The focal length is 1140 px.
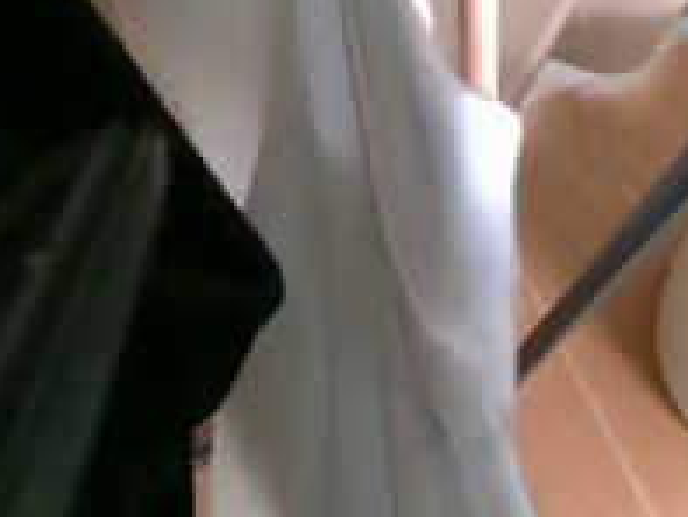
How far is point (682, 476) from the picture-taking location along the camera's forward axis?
1.185m

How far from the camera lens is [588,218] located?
127.0 centimetres

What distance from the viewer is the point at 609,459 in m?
1.190

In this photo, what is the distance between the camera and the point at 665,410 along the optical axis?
1213 mm

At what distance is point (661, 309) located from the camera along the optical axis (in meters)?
1.181
